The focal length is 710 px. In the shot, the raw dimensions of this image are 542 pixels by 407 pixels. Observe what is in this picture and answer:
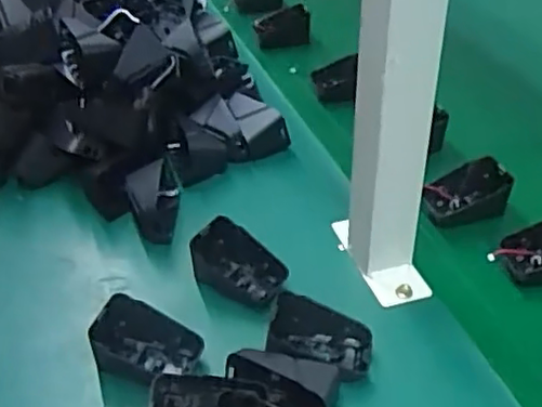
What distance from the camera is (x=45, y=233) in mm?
585

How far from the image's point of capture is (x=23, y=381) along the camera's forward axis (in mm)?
465

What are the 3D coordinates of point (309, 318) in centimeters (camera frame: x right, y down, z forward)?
(2.7, 7.9, 48.9)

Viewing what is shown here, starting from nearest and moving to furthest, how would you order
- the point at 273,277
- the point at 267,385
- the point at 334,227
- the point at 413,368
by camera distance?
1. the point at 267,385
2. the point at 413,368
3. the point at 273,277
4. the point at 334,227

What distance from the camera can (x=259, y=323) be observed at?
51.5 centimetres

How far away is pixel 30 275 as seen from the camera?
545 millimetres

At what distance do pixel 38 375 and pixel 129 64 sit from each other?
26.7 centimetres

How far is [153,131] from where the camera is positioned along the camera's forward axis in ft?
2.073

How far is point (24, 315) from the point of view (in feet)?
1.668

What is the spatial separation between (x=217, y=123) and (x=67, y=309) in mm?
232

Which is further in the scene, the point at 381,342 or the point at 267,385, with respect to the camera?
the point at 381,342

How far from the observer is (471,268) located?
1.906 ft

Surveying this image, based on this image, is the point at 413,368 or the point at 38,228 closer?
the point at 413,368

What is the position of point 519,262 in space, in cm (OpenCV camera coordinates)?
(19.7, 4.7, 56.2)

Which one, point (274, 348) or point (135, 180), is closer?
point (274, 348)

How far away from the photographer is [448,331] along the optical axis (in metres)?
0.505

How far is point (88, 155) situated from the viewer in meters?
0.609

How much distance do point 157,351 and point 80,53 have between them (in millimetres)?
260

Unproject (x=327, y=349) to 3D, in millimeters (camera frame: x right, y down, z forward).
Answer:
(39, 101, 491)

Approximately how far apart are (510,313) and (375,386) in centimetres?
14.7

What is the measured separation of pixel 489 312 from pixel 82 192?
35.2 cm

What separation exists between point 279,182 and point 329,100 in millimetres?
168

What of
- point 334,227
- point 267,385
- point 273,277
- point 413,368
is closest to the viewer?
point 267,385
